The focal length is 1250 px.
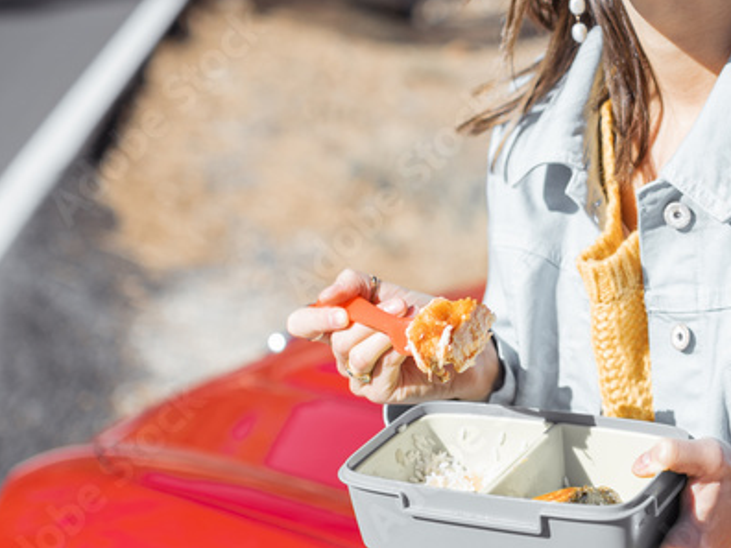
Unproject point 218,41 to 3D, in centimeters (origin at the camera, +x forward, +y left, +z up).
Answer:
(1149, 130, 210)

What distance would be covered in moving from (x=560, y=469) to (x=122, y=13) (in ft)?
39.1

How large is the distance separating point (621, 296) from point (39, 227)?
581 cm

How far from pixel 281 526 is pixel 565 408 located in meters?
0.65

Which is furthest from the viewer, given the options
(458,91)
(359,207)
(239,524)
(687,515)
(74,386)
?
(458,91)

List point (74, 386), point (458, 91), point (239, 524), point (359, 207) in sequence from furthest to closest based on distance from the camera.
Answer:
point (458, 91) → point (359, 207) → point (74, 386) → point (239, 524)

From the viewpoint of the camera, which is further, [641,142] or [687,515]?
[641,142]

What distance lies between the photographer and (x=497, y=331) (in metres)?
1.69

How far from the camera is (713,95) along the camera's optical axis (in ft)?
4.59

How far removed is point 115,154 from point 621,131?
7000 millimetres

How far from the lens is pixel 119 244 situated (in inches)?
266

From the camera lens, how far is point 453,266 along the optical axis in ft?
20.8

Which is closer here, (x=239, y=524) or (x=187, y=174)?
(x=239, y=524)

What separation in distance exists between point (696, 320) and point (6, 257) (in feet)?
18.2

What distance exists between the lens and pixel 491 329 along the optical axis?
5.30 feet

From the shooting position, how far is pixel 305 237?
6844mm

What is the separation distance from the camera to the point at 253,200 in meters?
7.51

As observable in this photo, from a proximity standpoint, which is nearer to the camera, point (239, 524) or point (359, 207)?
point (239, 524)

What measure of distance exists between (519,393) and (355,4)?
12971mm

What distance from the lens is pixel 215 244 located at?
268 inches

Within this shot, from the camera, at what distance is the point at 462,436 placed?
4.98 feet

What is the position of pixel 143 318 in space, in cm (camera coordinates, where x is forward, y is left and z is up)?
(583, 97, -19)

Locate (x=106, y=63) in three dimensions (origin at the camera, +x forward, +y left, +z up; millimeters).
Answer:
(10666, 2101, 1744)
